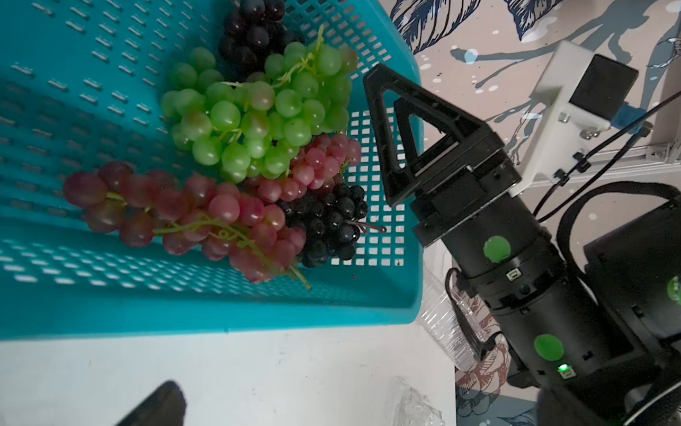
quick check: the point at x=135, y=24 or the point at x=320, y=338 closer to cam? the point at x=135, y=24
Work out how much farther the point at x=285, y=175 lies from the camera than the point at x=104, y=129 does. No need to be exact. about 8 cm
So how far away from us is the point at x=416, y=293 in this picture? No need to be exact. about 34 cm
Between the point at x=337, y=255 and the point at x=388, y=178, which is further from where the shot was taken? the point at x=337, y=255
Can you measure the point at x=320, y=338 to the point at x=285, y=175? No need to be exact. about 17 cm
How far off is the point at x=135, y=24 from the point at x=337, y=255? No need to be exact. about 24 cm
